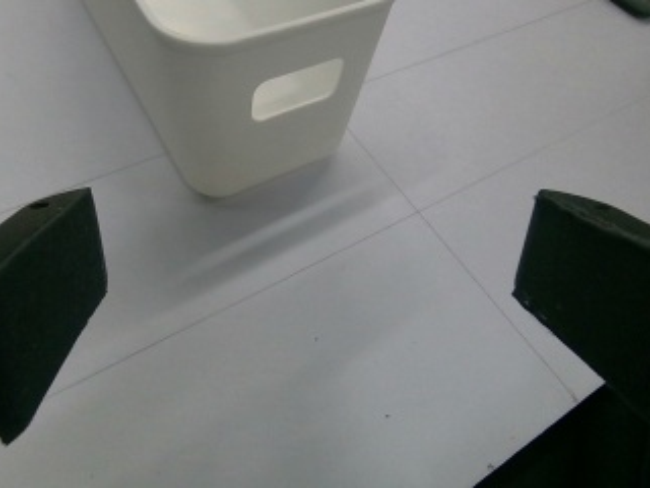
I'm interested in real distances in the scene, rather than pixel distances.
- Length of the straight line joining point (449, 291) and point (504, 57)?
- 18.9 centimeters
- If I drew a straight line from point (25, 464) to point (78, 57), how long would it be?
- 22.2 centimeters
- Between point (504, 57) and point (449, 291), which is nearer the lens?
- Point (449, 291)
